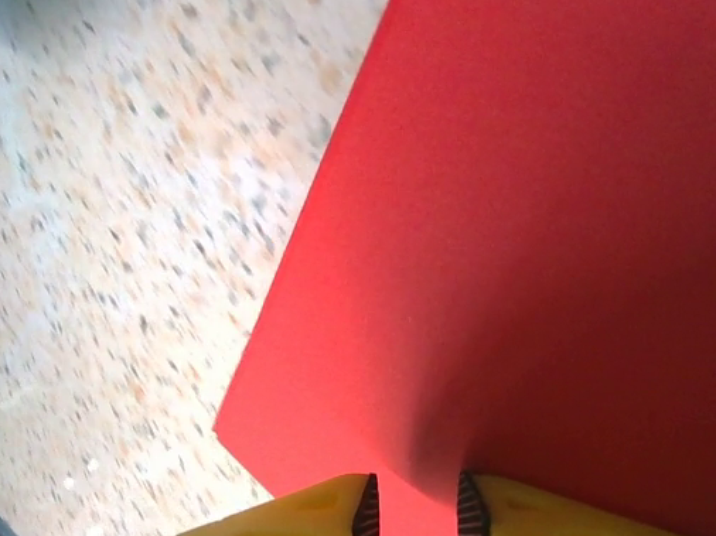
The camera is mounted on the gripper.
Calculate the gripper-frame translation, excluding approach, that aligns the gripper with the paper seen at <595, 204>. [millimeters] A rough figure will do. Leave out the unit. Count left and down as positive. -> (-20, -53)
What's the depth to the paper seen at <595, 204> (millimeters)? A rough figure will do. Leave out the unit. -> 66
